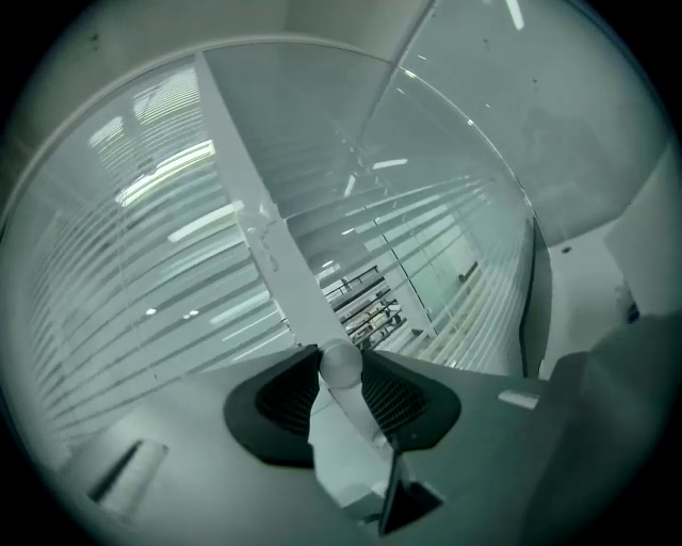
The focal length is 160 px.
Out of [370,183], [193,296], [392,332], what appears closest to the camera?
[193,296]

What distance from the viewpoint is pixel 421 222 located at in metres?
0.208

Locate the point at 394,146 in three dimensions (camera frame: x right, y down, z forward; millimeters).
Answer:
(98, -226, 243)

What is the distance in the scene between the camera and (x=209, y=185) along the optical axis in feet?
0.401

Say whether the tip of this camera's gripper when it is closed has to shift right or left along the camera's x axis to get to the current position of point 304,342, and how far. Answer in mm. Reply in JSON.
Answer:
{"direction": "left", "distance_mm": 34}

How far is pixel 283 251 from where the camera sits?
118 millimetres

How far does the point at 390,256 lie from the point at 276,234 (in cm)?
12.1

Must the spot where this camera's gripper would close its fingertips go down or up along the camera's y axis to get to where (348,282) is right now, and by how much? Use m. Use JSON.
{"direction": "up", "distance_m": 0.043}

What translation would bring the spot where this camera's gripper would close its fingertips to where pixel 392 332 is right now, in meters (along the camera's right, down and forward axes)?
(0.044, 0.009, 0.042)

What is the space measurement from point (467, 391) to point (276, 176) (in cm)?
22.0

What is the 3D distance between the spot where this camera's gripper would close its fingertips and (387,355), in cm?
3.2

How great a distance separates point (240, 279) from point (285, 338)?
0.060m

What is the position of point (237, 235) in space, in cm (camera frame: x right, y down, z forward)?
(-8.8, -3.0, 12.2)

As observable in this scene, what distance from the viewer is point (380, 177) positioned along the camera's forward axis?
0.680 ft

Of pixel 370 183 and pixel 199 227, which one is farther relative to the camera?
pixel 370 183

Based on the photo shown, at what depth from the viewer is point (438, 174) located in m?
0.264

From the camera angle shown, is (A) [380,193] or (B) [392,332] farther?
(A) [380,193]

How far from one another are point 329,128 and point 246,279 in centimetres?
25.8

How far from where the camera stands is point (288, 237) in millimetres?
122

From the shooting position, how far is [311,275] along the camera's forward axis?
4.72 inches

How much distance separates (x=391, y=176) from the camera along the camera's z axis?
0.215 meters

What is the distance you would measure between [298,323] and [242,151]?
17.9cm

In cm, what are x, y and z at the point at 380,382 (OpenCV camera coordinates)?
(2.1, 5.8, 7.3)

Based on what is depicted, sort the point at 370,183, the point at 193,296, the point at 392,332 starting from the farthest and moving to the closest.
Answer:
the point at 370,183 → the point at 392,332 → the point at 193,296

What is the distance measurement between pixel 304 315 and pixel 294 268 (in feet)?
0.116

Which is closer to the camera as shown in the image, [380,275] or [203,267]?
[203,267]

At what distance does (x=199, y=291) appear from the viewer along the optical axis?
10.7 centimetres
